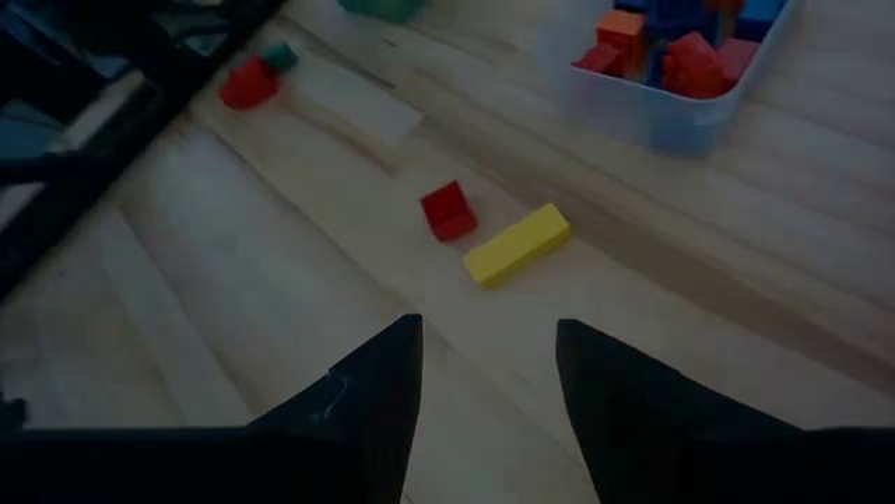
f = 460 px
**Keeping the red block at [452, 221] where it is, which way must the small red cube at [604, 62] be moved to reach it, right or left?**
left

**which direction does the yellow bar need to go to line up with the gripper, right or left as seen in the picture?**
left

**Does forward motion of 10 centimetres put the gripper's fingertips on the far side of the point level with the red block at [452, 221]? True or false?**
false

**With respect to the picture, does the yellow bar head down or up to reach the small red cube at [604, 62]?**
up

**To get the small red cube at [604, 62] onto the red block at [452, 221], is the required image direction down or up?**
down

